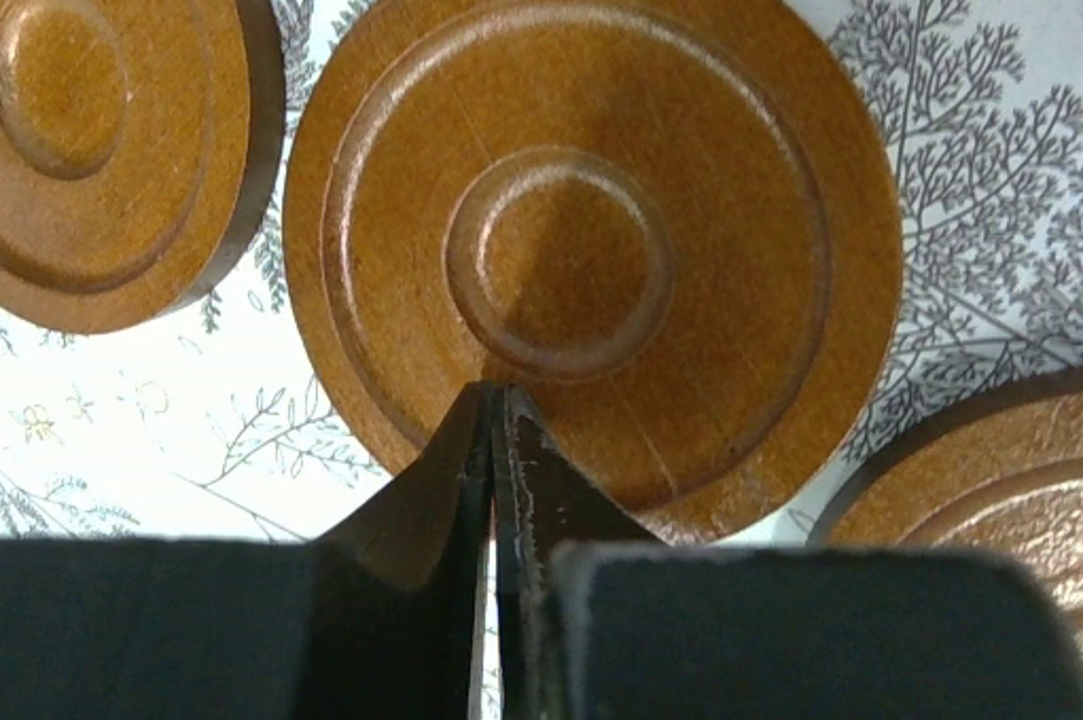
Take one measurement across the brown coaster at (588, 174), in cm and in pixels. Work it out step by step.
Physical span ≈ 10.5 cm
Opposite edges: (294, 146), (895, 296)
Apparent span = √((895 − 294)² + (296 − 146)²) = 619 px
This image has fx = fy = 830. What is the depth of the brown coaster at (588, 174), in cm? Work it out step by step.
Depth = focal length × physical span / apparent span = 830 × 10.5 / 619 = 14.1 cm
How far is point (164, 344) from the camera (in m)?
0.19
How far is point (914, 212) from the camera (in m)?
0.13
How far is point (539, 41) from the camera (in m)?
0.14
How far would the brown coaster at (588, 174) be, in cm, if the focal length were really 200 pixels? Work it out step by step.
Depth = focal length × physical span / apparent span = 200 × 10.5 / 619 = 3.4 cm
